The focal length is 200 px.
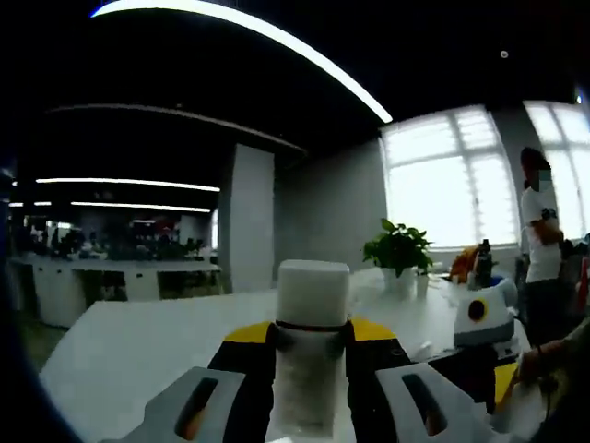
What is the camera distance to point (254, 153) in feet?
9.583

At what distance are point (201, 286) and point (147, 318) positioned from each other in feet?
9.015

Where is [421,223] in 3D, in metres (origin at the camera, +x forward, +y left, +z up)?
(2.088, -1.436, 0.120)

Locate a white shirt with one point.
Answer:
(539,249)

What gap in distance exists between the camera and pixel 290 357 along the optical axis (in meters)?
0.100

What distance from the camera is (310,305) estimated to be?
10.0 centimetres

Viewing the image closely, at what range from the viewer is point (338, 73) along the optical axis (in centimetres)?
135.0

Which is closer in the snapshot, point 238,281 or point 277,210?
point 238,281

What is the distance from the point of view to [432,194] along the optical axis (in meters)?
1.976

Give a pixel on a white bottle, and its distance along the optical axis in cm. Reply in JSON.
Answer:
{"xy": [312, 318], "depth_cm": 10.0}

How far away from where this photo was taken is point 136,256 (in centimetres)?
275.1

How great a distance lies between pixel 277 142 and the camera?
9.558 feet

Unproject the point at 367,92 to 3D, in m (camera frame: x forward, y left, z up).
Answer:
(1.591, -0.663, 1.483)

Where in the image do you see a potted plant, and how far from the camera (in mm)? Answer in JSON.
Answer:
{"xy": [398, 254], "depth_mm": 848}

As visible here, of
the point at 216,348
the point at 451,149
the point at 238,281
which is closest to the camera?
the point at 216,348

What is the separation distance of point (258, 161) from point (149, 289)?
2435 mm

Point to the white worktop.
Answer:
(138, 355)

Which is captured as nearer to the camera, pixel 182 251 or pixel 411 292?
pixel 411 292

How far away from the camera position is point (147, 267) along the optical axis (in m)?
1.705

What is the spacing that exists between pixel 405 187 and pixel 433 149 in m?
0.664

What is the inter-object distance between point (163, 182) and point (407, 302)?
5004 millimetres
